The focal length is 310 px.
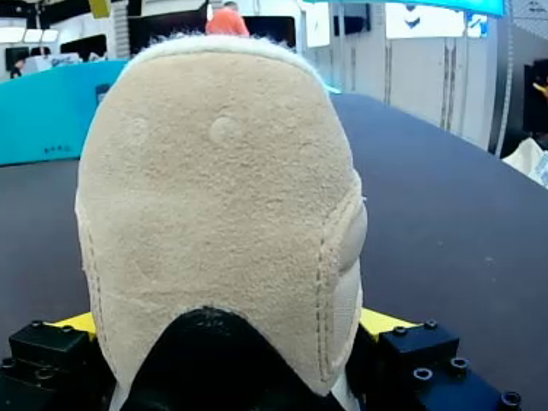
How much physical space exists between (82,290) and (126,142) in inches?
5.71

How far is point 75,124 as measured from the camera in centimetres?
35.8

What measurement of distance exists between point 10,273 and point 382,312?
24.2cm

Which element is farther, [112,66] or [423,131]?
[423,131]

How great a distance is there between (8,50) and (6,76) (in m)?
0.584

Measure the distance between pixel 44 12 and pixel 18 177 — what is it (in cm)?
813.6

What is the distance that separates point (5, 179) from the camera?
31.0cm

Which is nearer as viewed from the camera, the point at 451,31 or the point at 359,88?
the point at 451,31

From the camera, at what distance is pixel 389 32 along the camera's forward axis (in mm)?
4230

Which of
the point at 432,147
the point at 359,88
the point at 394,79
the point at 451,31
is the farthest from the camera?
the point at 359,88

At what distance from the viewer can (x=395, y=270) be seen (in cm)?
18.3

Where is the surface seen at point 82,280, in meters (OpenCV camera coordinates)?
(-0.118, 0.049, 0.162)

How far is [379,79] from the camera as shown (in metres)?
5.054

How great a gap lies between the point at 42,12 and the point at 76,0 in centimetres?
95.3

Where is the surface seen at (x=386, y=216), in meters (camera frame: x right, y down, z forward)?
(0.094, 0.010, 0.244)

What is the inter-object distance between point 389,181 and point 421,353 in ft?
0.883

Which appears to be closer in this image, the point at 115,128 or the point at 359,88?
the point at 115,128

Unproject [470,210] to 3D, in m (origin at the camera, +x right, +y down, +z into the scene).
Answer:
(0.189, 0.007, 0.253)

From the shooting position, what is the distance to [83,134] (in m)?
0.379

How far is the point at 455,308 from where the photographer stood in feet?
0.488

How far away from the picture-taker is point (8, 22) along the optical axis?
12.994ft

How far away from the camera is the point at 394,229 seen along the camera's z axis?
0.743ft

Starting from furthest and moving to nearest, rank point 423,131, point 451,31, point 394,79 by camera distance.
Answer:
point 394,79 → point 451,31 → point 423,131
